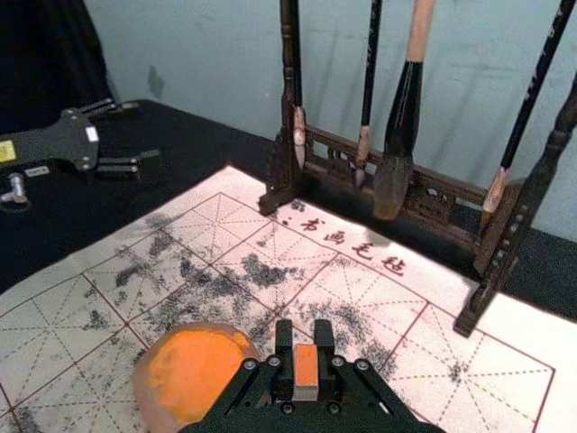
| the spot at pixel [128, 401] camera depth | 10.7 inches |
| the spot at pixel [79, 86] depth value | 32.9 inches |
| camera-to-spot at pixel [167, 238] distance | 16.6 inches |
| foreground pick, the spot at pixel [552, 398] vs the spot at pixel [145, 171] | the spot at pixel [552, 398] |
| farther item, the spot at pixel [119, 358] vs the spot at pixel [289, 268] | the spot at pixel [289, 268] |
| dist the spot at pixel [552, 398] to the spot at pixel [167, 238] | 15.2 inches |
